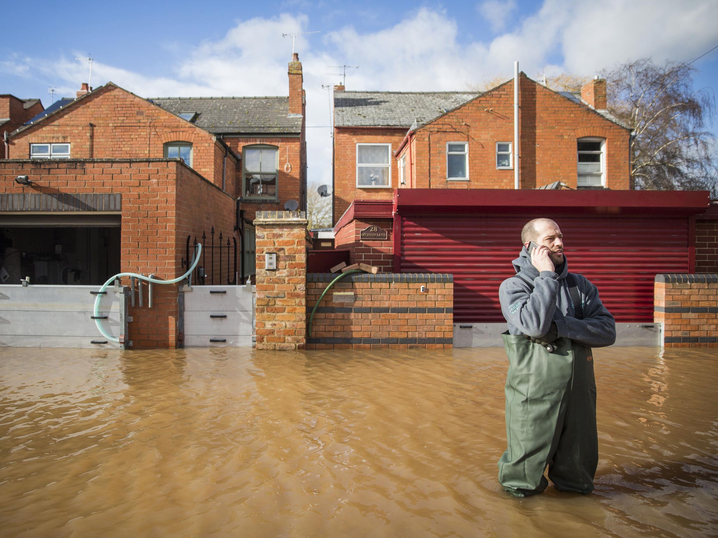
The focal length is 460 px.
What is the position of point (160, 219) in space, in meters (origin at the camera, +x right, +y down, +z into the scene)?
(-3.50, -0.88, 8.05)

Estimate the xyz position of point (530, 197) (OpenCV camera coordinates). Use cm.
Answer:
(317, -133, 845)

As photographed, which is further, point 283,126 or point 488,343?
point 283,126

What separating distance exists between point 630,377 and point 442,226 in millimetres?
4078

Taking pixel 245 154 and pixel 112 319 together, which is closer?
pixel 112 319

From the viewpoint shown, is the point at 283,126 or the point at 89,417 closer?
the point at 89,417

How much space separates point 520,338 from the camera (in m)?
2.88

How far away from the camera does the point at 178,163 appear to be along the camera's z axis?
8203mm

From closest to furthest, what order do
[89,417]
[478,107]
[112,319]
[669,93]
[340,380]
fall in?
[89,417] → [340,380] → [112,319] → [478,107] → [669,93]

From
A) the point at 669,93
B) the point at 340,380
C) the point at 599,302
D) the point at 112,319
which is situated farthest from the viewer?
the point at 669,93

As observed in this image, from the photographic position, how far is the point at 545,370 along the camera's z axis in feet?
9.18

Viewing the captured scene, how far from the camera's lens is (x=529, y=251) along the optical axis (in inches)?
122

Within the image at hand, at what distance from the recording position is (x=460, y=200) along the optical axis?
845 centimetres

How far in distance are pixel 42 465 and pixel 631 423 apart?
5190mm

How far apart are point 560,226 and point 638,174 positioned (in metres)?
20.2

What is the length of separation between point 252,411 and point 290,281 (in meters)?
3.24

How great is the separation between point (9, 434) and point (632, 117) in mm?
28486

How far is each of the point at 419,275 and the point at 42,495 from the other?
6124mm

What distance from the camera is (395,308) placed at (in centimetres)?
802

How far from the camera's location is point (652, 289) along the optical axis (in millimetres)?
8977

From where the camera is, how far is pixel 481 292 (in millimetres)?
8867

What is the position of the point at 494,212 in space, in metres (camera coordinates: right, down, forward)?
(2.62, -1.09, 8.83)

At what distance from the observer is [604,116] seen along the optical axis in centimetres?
1669
